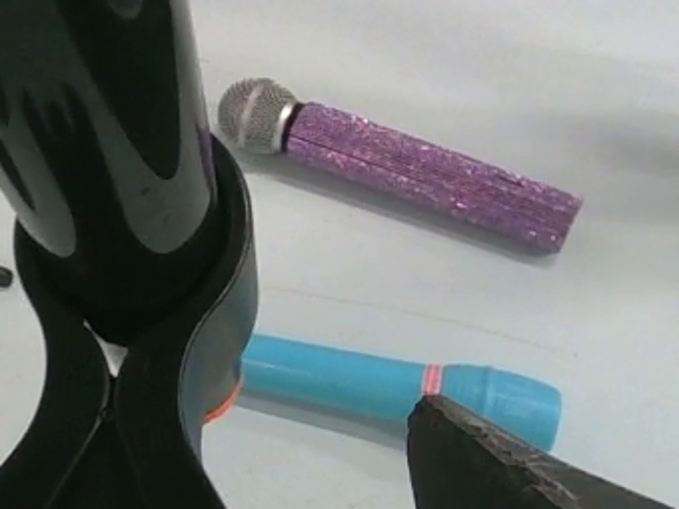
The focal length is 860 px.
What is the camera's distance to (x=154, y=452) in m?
0.143

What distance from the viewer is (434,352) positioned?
52.6 cm

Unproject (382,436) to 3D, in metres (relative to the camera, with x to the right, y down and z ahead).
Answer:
(0.022, 0.102, 0.493)

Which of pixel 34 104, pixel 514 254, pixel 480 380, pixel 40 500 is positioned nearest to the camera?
pixel 34 104

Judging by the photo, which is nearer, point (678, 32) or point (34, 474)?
point (34, 474)

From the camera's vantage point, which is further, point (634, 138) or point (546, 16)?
point (546, 16)

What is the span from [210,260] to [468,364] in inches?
13.38

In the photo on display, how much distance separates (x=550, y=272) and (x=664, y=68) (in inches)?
7.92

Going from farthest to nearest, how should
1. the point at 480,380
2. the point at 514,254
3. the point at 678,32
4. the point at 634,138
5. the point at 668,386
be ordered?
the point at 678,32 → the point at 634,138 → the point at 514,254 → the point at 668,386 → the point at 480,380

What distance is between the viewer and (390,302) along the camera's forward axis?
1.787 ft

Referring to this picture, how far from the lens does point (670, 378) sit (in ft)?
1.724

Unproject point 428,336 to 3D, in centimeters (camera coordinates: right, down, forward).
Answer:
(5.0, 4.9, 53.2)

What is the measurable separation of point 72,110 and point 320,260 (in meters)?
0.452

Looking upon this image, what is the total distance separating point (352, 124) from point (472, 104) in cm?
10.8

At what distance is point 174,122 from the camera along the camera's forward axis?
4.99 inches

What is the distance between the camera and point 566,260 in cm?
56.9

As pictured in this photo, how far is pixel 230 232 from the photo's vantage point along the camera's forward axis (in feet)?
0.543

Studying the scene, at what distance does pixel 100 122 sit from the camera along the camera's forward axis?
115mm

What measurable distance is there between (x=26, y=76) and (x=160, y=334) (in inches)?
2.46

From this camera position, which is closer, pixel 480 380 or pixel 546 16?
pixel 480 380

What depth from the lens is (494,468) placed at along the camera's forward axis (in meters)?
0.116

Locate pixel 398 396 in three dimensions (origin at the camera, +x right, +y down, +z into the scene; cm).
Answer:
(3.0, 7.6, 47.3)

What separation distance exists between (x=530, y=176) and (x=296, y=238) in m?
0.161
